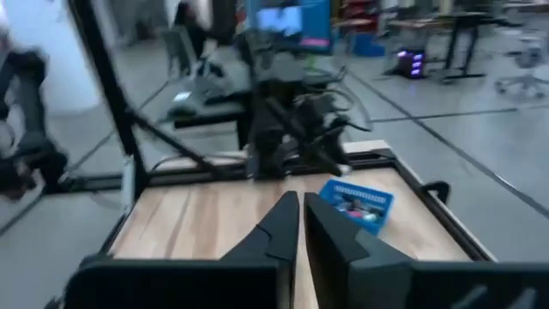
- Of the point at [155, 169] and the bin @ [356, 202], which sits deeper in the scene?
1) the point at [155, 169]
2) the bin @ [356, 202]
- 1) the point at [155, 169]
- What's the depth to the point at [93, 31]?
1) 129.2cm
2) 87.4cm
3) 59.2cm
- 3) 59.2cm
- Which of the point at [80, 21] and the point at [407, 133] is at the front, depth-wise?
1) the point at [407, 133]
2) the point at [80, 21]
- 2) the point at [80, 21]
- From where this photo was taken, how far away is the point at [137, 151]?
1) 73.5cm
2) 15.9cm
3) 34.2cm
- 1) 73.5cm
